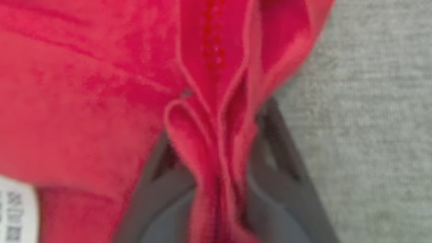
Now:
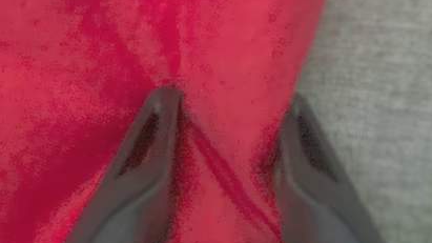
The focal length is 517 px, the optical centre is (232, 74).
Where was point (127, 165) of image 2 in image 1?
on the gripper
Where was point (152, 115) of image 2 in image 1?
moved
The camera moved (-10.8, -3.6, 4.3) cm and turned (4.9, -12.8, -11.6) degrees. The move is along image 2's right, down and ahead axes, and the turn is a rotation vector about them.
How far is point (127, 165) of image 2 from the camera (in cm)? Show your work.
In image 1: it moves with the camera, so can't triangulate
Depth by eye ≈ 8.2 cm
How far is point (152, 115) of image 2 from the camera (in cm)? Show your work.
In image 1: it moved, so can't triangulate
Depth by eye ≈ 9.1 cm
